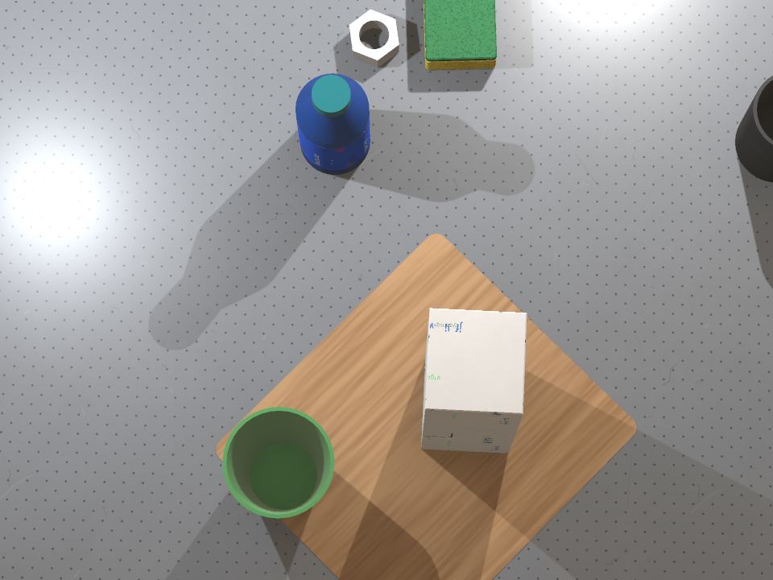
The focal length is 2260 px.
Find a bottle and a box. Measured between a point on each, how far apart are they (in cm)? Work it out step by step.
Bottle: pixel (333, 123), depth: about 174.9 cm
Box: pixel (473, 380), depth: about 161.2 cm
Offset across the image: about 21.9 cm
Depth offset = 174.9 - 161.2 = 13.7 cm
Distance = sqrt(offset across the image^2 + depth offset^2) = sqrt(21.9^2 + 13.7^2) = 25.8 cm
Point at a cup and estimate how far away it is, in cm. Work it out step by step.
Location: (278, 462)
Opposite edges: (239, 501), (317, 423)
Size in pixels = sqrt((317 - 239)^2 + (501 - 423)^2) = 110 px
Physical size: about 8.4 cm
Distance = focal length * physical size / size in pixels = 2260 * 8.4 / 110 = 172.6 cm
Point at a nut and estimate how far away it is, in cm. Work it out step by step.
Location: (369, 23)
Opposite edges: (370, 10), (378, 67)
Size in pixels = sqrt((378 - 370)^2 + (67 - 10)^2) = 58 px
Physical size: about 4.8 cm
Distance = focal length * physical size / size in pixels = 2260 * 4.8 / 58 = 187.0 cm
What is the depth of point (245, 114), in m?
1.867
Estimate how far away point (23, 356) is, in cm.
182.6
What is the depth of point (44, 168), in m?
1.858
